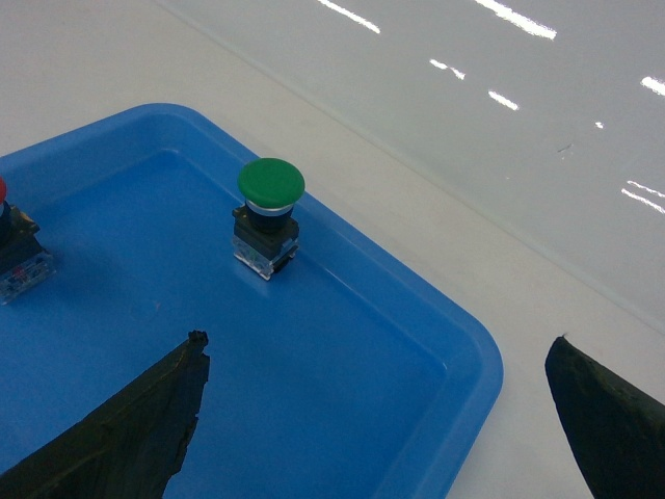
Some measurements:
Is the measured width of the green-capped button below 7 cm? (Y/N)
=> Y
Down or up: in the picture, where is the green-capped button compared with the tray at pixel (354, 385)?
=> up
